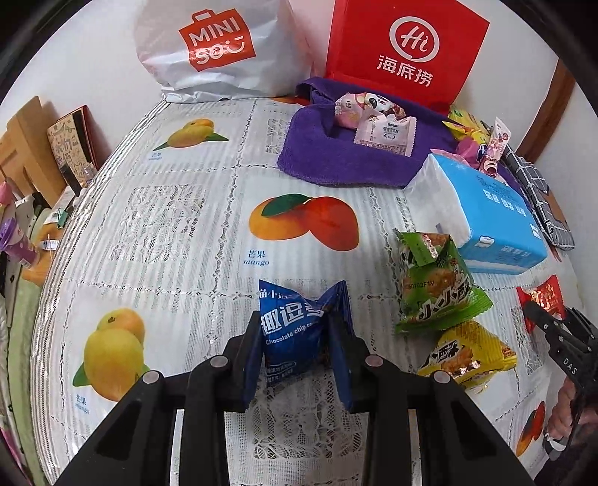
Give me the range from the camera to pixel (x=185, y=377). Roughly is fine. 7 cm
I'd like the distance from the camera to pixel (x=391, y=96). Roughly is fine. 28 cm
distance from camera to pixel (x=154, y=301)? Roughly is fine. 13 cm
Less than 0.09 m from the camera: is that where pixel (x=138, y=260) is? No
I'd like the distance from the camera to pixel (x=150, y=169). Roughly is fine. 19 cm
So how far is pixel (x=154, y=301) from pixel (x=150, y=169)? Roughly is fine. 15 cm
